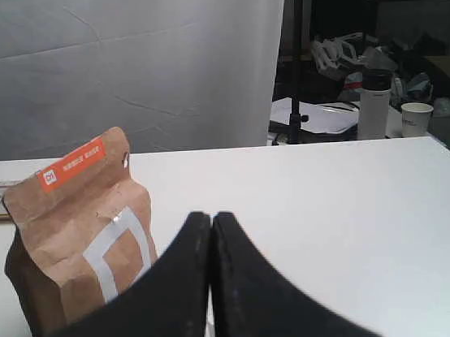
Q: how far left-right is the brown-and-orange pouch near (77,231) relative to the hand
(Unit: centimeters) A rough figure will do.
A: 10cm left
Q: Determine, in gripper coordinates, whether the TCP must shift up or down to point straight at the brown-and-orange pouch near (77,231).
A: down
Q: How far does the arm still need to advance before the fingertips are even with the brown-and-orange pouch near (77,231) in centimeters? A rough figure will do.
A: 16cm
